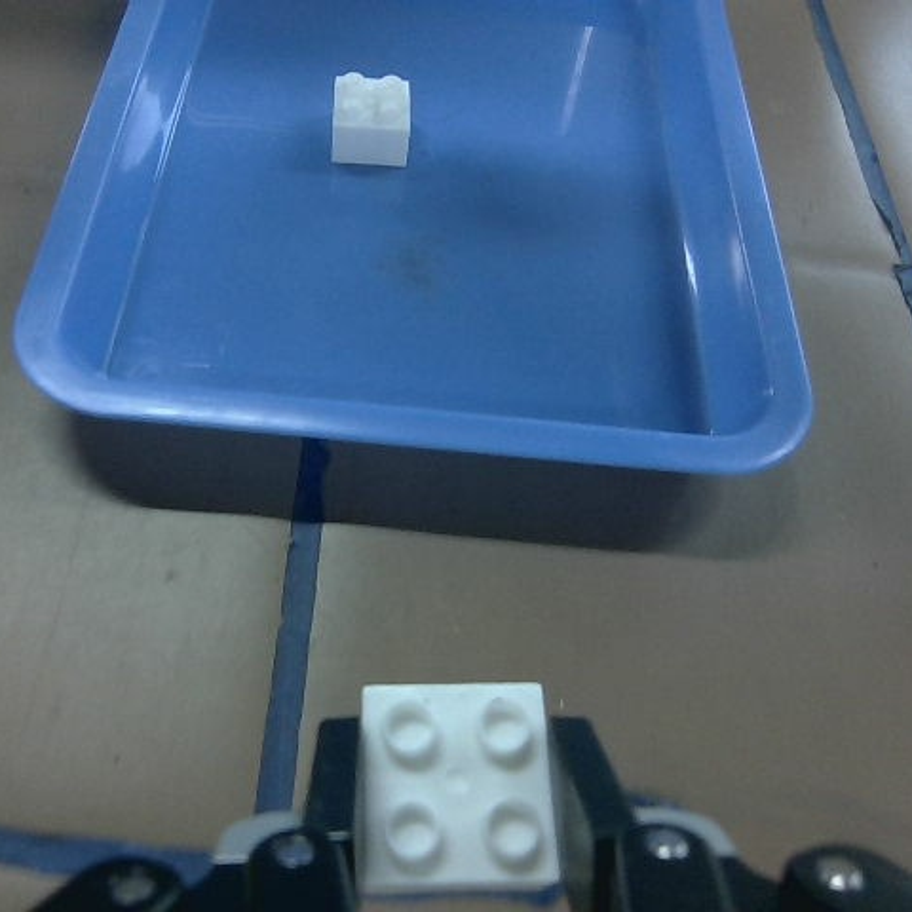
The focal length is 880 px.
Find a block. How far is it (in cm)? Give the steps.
Pixel: (371, 118)
Edges: (369, 164), (373, 79)
Apparent size = √((373 − 369)² + (164 − 79)²) = 85 px
Real size ≈ 3.8 cm
Depth = focal length × real size / apparent size = 880 × 3.8 / 85 = 39.3 cm
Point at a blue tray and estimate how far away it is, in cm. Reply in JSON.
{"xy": [561, 285], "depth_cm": 35.4}
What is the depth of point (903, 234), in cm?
38.5
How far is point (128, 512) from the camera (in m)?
0.29
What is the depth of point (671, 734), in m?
0.26
